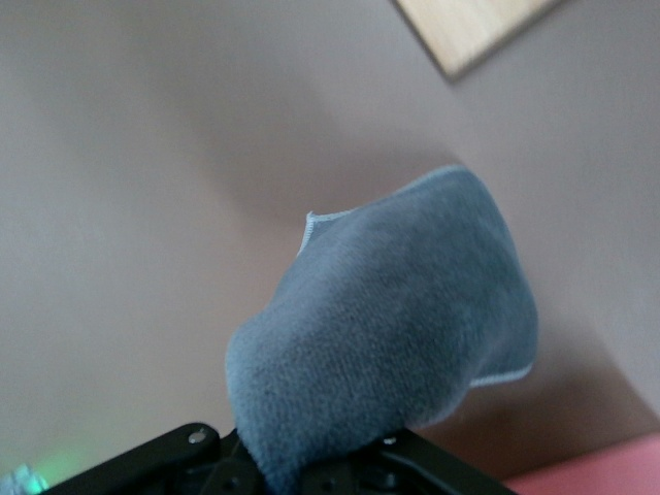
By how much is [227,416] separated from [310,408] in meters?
0.285

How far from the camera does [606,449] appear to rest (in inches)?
10.34

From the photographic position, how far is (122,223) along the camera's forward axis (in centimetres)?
34.7

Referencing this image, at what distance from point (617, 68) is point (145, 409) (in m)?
0.460

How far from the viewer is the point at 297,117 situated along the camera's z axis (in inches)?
10.93

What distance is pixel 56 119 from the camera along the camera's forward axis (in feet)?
1.129

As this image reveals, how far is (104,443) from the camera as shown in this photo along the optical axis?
1.380 feet

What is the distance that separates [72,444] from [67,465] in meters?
0.033

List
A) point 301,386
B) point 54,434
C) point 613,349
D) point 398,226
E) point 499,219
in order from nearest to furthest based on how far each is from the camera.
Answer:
point 301,386
point 398,226
point 499,219
point 613,349
point 54,434

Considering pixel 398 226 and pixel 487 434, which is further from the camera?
pixel 487 434

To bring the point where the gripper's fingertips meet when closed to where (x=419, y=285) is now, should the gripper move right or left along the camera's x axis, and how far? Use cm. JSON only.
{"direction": "right", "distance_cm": 4.2}

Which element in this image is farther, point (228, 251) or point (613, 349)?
point (228, 251)

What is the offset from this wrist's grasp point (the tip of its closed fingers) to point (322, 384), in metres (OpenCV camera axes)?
(0.008, -0.021, -0.049)

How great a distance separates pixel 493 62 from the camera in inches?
9.19

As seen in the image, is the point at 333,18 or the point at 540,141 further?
the point at 333,18

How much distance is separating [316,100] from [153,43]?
139 mm

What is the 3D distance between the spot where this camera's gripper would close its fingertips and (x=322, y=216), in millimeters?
149

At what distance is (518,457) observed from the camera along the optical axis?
0.283 m

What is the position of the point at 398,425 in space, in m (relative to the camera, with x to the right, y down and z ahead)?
(0.020, 0.052, 0.118)

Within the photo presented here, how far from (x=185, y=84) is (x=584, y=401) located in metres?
0.359

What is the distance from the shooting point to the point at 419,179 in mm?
261

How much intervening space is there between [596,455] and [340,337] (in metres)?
0.247

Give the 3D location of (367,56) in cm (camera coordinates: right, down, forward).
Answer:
(2.2, -12.4, 25.4)

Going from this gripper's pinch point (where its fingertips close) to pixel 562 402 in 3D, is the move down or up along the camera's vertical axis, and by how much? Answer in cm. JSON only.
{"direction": "down", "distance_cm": 4.3}

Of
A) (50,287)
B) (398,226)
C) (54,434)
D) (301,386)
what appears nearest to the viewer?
(301,386)

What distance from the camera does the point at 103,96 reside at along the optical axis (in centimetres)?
32.3

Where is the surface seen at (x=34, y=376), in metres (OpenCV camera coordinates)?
(-0.326, 0.140, 0.432)
